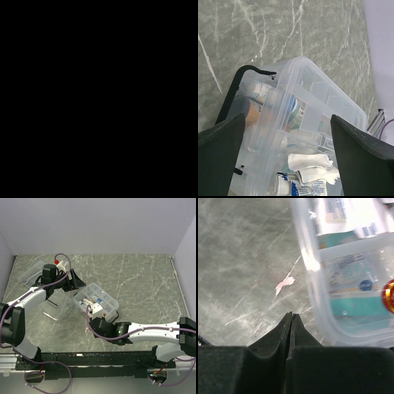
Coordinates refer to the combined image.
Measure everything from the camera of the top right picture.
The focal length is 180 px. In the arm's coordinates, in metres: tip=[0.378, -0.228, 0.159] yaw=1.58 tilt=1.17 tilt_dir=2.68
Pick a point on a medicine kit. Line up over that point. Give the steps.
Medicine kit: pixel (314, 100)
Going straight down, the gripper lands at: (266, 117)
Offset right in the picture ≈ 0.063 m
Offset up in the picture ≈ 0.018 m
Picture right, in the arm's axes = (cos(yaw), sin(yaw)) = (cos(1.58), sin(1.58)) = (-0.009, 1.000)
Picture up, in the arm's axes = (-sin(yaw), cos(yaw)) = (-1.000, -0.009)
Move = offset right × picture right + offset up × picture up = 0.063 × (-0.009, 1.000) + 0.018 × (-1.000, -0.009) = (-0.019, 0.063) m
Goal = tip + move = (0.378, -0.228) + (-0.019, 0.063) = (0.359, -0.165) m
Length of the move = √((-0.019)² + 0.063²) = 0.066 m
Lined up before the move (within 0.02 m)? 0.066 ≥ 0.02, so no
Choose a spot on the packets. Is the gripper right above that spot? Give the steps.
Packets: pixel (308, 169)
Going straight down, the gripper lands at: (266, 117)
Offset right in the picture ≈ 0.064 m
Offset up in the picture ≈ -0.063 m
Picture right, in the arm's axes = (cos(yaw), sin(yaw)) = (cos(1.58), sin(1.58)) = (-0.009, 1.000)
Picture up, in the arm's axes = (-sin(yaw), cos(yaw)) = (-1.000, -0.009)
Move = offset right × picture right + offset up × picture up = 0.064 × (-0.009, 1.000) + (-0.063) × (-1.000, -0.009) = (0.062, 0.065) m
Goal = tip + move = (0.378, -0.228) + (0.062, 0.065) = (0.440, -0.163) m
Length of the move = √(0.062² + 0.065²) = 0.090 m
Lined up (within 0.02 m)? 0.090 ≥ 0.02, so no
